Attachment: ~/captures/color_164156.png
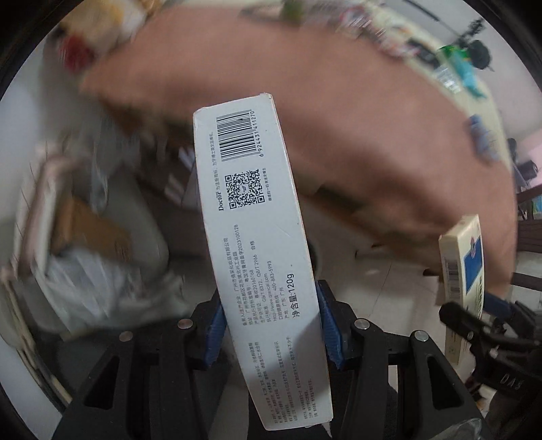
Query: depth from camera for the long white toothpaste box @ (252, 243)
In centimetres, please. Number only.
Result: 9.3
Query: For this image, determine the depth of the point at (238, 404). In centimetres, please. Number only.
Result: 65.7
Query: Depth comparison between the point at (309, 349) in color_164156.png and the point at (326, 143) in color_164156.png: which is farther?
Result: point at (326, 143) in color_164156.png
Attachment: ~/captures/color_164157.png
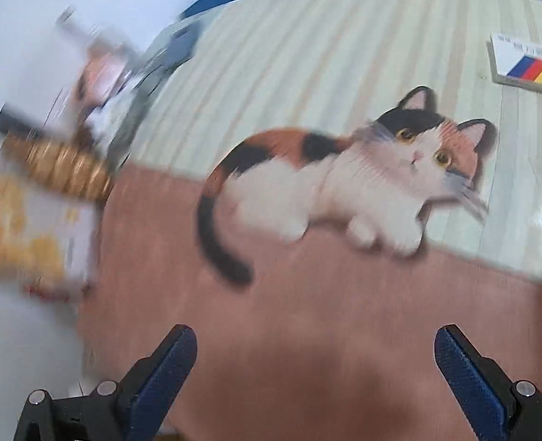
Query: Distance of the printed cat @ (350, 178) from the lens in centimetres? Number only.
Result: 24.4
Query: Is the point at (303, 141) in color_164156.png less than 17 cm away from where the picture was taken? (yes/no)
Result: No.
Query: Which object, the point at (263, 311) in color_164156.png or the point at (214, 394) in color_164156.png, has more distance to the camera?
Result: point at (214, 394) in color_164156.png
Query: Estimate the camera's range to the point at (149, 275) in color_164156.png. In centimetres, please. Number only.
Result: 44.4
